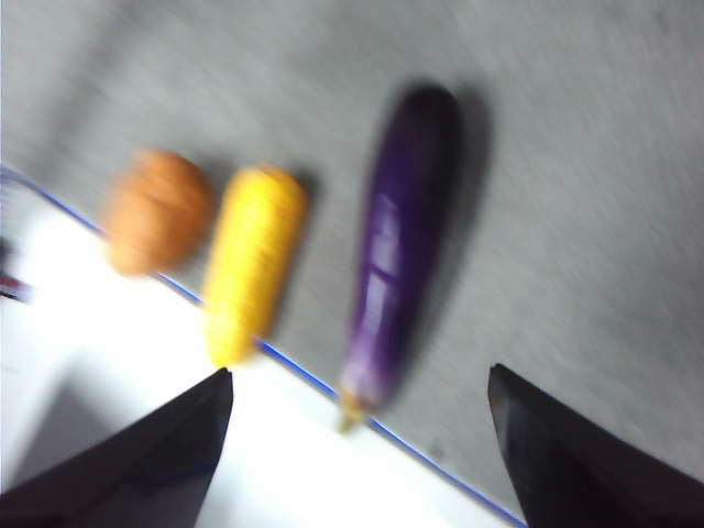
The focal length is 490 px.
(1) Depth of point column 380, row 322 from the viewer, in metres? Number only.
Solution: 0.255
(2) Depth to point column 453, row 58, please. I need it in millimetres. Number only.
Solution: 299
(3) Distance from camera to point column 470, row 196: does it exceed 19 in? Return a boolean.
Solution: False
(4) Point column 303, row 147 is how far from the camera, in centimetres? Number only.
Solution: 33.7
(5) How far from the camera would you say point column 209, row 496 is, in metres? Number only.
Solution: 0.333
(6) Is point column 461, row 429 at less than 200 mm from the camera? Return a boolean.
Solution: False
